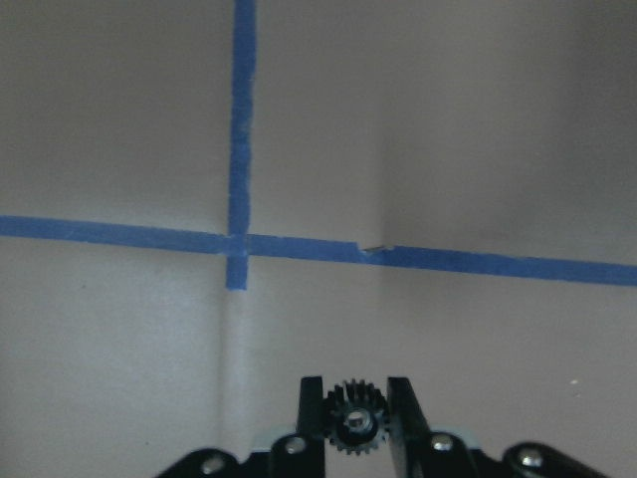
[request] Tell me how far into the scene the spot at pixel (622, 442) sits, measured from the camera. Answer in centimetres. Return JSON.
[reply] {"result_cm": 22.9}
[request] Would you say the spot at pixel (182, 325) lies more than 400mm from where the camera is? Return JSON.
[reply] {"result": false}
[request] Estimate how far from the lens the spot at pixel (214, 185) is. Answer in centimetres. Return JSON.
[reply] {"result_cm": 20.7}
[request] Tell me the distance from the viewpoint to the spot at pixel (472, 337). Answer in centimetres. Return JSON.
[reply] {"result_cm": 21.9}
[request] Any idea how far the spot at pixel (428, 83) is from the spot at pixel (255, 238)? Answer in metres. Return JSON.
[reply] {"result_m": 0.101}
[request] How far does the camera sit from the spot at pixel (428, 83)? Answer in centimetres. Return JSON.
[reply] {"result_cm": 19.4}
